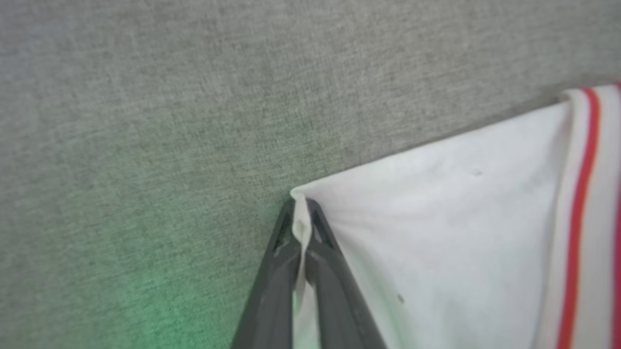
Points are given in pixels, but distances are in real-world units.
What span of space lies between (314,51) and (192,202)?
0.063 meters

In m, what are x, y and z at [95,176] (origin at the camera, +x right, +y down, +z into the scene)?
(-0.065, 0.001, 0.078)

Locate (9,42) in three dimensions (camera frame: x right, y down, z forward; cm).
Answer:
(-9.2, -4.0, 7.3)

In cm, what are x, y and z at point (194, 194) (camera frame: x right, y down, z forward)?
(-3.7, 0.6, 8.4)

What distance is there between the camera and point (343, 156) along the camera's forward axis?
93 millimetres

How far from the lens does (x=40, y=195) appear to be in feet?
0.251

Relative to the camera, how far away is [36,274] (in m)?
0.078

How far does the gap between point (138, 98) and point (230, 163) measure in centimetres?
3.3

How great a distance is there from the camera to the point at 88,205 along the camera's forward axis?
78mm

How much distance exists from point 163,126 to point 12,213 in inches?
2.11

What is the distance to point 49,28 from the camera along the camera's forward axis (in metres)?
0.074

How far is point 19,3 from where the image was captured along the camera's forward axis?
73mm

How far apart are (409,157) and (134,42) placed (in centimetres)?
9.5

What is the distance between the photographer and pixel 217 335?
90 mm

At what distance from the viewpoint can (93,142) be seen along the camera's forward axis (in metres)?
0.077

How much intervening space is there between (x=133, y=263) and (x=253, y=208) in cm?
4.0

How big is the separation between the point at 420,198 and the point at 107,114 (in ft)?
0.342

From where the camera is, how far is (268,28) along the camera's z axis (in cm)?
8.4
